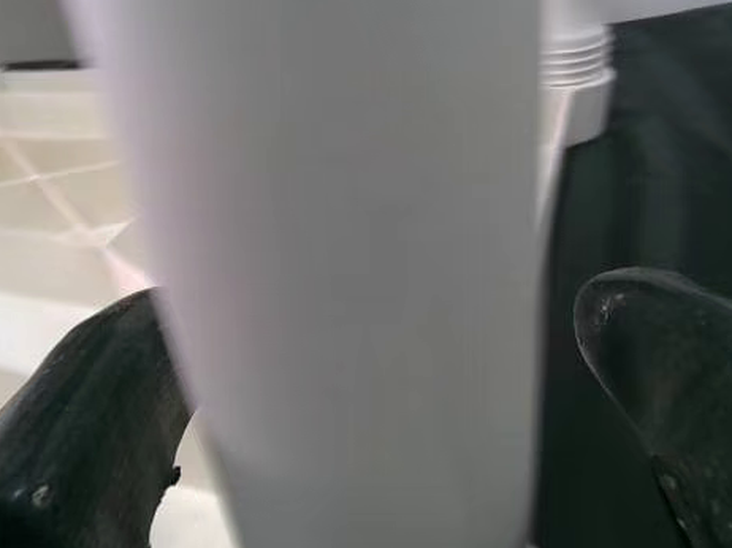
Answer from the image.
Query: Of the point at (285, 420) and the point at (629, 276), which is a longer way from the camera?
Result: the point at (629, 276)
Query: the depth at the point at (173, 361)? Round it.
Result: 3 in
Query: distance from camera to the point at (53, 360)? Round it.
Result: 3 in
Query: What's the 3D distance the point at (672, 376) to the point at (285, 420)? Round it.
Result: 2 in
